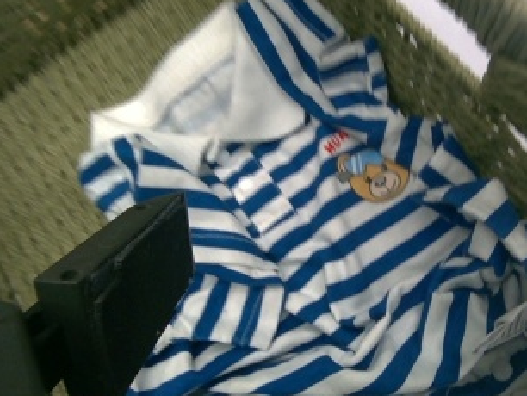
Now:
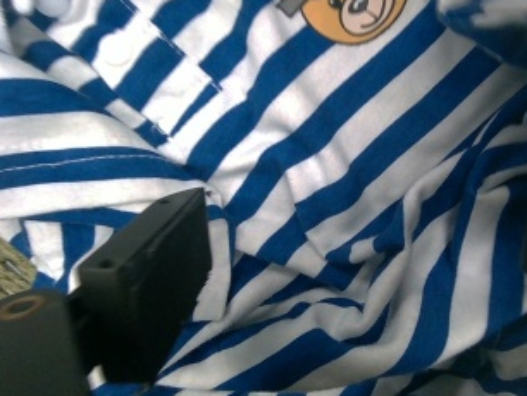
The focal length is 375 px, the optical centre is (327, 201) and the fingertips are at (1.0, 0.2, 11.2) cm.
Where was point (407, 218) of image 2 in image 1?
[389, 301]
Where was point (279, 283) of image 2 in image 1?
[308, 337]
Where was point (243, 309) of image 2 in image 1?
[281, 349]
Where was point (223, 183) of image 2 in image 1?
[286, 267]
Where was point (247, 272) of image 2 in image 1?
[289, 325]
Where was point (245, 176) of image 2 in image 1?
[300, 265]
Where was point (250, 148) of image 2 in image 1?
[306, 249]
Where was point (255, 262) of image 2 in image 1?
[295, 319]
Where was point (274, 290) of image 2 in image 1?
[303, 341]
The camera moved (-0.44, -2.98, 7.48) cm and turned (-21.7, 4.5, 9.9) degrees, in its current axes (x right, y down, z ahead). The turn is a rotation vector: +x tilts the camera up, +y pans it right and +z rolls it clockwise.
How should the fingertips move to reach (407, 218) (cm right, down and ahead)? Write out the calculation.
In image 1: (389, 301)
Lens distortion: small
With the camera's turn undone = (389, 301) rotated by (21.7, -4.5, -9.9) degrees = (361, 148)
Shift in y = 148 − 218 = -70 px
Pixels from centre = 148 − 201 = -53 px
Depth = (focal length × move down − pixels from centre × move ahead) ÷ shift = (375 × (-2.98) − (-53) × 7.48) ÷ (-70) = (-1117.5 − (-396.44)) ÷ (-70) = -721.06 ÷ (-70) = 10.3 cm
Right of the camera = (x − centre x) × depth ÷ focal length = (407 − 327) × 10.3 ÷ 375 = 2.2 cm
Down from the camera = (y − centre y) × depth ÷ focal length = (218 − 201) × 10.3 ÷ 375 = 0.5 cm
From the fingertips = (right, down, depth) − fingertips = (2.2, 0.5, 10.3) − (1.0, 0.2, 11.2) = (1.2, 0.3, -0.9) cm
Would the fingertips close on that exact spot? yes
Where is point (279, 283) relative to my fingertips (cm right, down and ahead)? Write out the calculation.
In image 1: (308, 337)
Lens distortion: small
With the camera's turn undone = (308, 337) rotated by (21.7, -4.5, -9.9) degrees = (291, 194)
Shift in y = 194 − 283 = -89 px
Pixels from centre = 194 − 201 = -7 px
Depth = (focal length × move down − pixels from centre × move ahead) ÷ shift = (375 × (-2.98) − (-7) × 7.48) ÷ (-89) = (-1117.5 − (-52.36)) ÷ (-89) = -1065.14 ÷ (-89) = 12.0 cm
Right of the camera = (x − centre x) × depth ÷ focal length = (279 − 327) × 12.0 ÷ 375 = -1.5 cm
Down from the camera = (y − centre y) × depth ÷ focal length = (283 − 201) × 12.0 ÷ 375 = 2.6 cm
From the fingertips = (right, down, depth) − fingertips = (-1.5, 2.6, 12.0) − (1.0, 0.2, 11.2) = (-2.5, 2.4, 0.8) cm
Would the fingertips close on that exact spot? no
